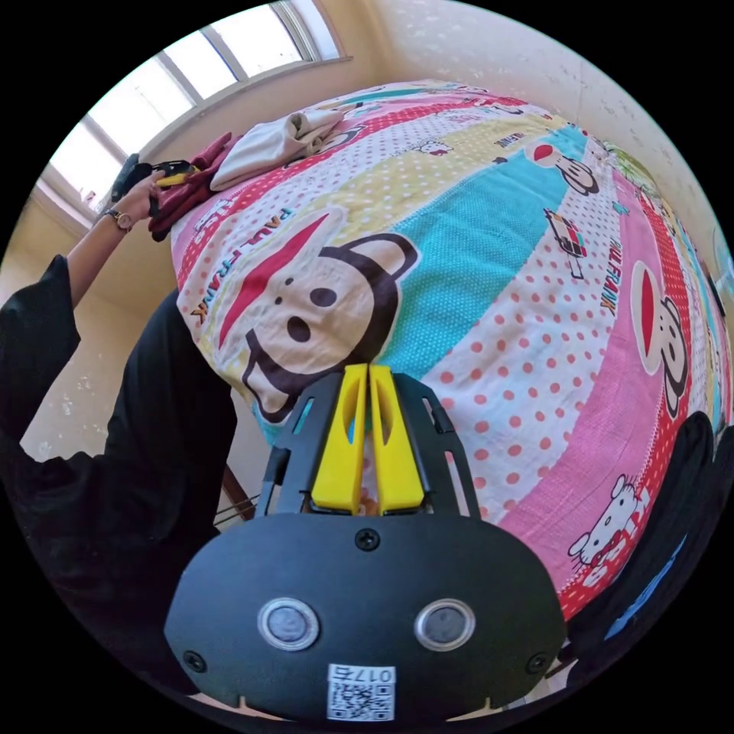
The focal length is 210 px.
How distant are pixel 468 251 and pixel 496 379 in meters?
0.10

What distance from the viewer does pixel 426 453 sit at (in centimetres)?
7.2

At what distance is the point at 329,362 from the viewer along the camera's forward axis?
13.2 cm

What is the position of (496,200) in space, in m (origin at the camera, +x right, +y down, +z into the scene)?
(0.127, -0.171, 0.147)

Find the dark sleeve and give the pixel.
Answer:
(47,321)

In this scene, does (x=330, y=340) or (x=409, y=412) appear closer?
(x=409, y=412)

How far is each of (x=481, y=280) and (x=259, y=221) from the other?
22.7cm

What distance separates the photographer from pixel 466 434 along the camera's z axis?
11.0 cm

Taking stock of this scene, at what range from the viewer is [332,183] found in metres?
0.18

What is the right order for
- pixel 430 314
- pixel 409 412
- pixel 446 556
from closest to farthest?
pixel 446 556
pixel 409 412
pixel 430 314

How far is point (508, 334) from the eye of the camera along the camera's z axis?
0.394 ft

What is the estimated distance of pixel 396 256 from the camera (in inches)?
5.53

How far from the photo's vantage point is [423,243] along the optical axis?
0.14 meters

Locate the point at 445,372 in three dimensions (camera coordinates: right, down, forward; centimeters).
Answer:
(4.5, -0.1, 12.0)

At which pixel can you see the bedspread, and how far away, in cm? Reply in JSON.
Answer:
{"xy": [489, 253], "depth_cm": 13.4}

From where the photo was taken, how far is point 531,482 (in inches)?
3.68

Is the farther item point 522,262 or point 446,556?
point 522,262

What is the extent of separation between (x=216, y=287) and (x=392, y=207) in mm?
181
